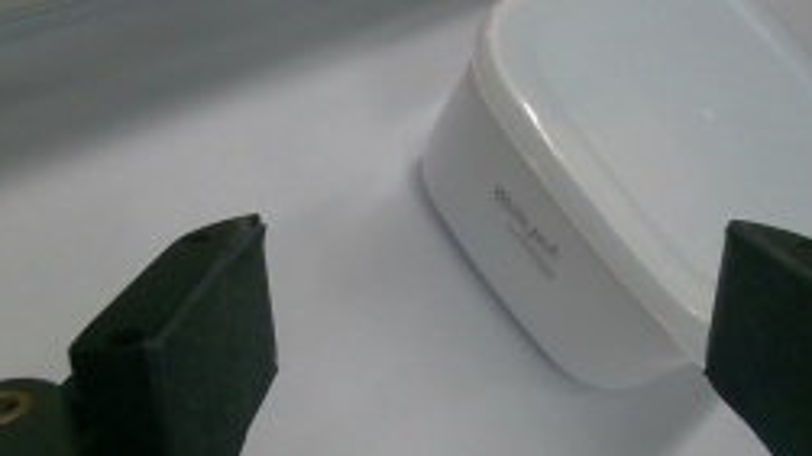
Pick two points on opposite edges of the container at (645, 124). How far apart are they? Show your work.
Actual size ~ 12.9 cm
Edges: (479, 270), (793, 42)
Size in pixels = sqrt((793 - 479)**2 + (270 - 42)**2) = 388 px
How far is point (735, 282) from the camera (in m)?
0.102
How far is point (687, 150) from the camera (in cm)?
18.8
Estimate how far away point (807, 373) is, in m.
0.087
